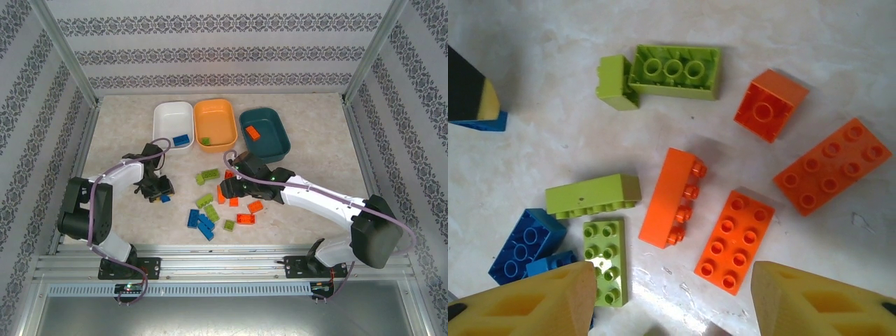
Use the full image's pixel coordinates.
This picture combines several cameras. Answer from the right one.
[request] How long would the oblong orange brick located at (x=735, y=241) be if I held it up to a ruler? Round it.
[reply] At full length, the oblong orange brick located at (x=735, y=241) measures close to 0.06 meters.
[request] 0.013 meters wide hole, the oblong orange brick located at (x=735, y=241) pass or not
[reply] no
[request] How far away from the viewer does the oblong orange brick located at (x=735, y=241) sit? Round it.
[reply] From the viewpoint of this photo, the oblong orange brick located at (x=735, y=241) is 0.18 meters away.
